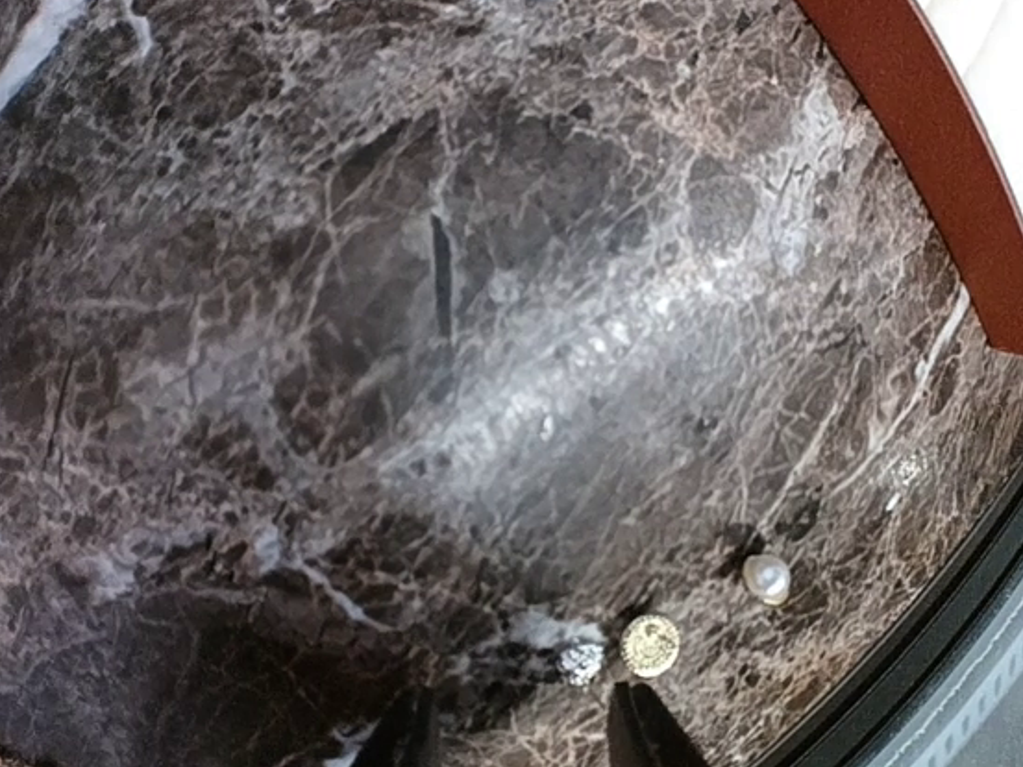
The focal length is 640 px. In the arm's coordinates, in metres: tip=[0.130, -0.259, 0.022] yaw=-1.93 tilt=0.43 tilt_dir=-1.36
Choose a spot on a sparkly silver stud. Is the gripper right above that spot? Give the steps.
Sparkly silver stud: at (579, 660)
Going straight down, the gripper lands at: (500, 672)
Error right in the picture ≈ 0.015 m
Error up in the picture ≈ -0.001 m
Picture right, in the arm's axes = (cos(yaw), sin(yaw)) = (cos(-1.93), sin(-1.93)) = (-0.352, -0.936)
Picture up, in the arm's axes = (-sin(yaw), cos(yaw)) = (0.936, -0.352)
Move = error right × picture right + error up × picture up = 0.015 × (-0.352, -0.936) + (-0.001) × (0.936, -0.352) = (-0.006, -0.014) m
Target = tip + move = (0.130, -0.259) + (-0.006, -0.014) = (0.124, -0.273) m
Distance to move = √((-0.006)² + (-0.014)²) = 0.015 m
Lined up (within 0.02 m)? 0.015 < 0.02, so yes
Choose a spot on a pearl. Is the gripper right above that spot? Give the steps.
Pearl: at (766, 579)
Going straight down, the gripper lands at: (500, 672)
Error right in the picture ≈ 0.052 m
Error up in the picture ≈ 0.010 m
Picture right, in the arm's axes = (cos(yaw), sin(yaw)) = (cos(-1.93), sin(-1.93)) = (-0.352, -0.936)
Picture up, in the arm's axes = (-sin(yaw), cos(yaw)) = (0.936, -0.352)
Move = error right × picture right + error up × picture up = 0.052 × (-0.352, -0.936) + 0.010 × (0.936, -0.352) = (-0.009, -0.052) m
Target = tip + move = (0.130, -0.259) + (-0.009, -0.052) = (0.121, -0.311) m
Distance to move = √((-0.009)² + (-0.052)²) = 0.053 m
Lined up (within 0.02 m)? 0.053 ≥ 0.02, so no
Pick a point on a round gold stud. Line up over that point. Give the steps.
Round gold stud: at (652, 644)
Going straight down, the gripper lands at: (500, 672)
Error right in the picture ≈ 0.027 m
Error up in the picture ≈ 0.002 m
Picture right, in the arm's axes = (cos(yaw), sin(yaw)) = (cos(-1.93), sin(-1.93)) = (-0.352, -0.936)
Picture up, in the arm's axes = (-sin(yaw), cos(yaw)) = (0.936, -0.352)
Move = error right × picture right + error up × picture up = 0.027 × (-0.352, -0.936) + 0.002 × (0.936, -0.352) = (-0.008, -0.026) m
Target = tip + move = (0.130, -0.259) + (-0.008, -0.026) = (0.122, -0.285) m
Distance to move = √((-0.008)² + (-0.026)²) = 0.027 m
Already lined up (within 0.02 m)? 0.027 ≥ 0.02, so no
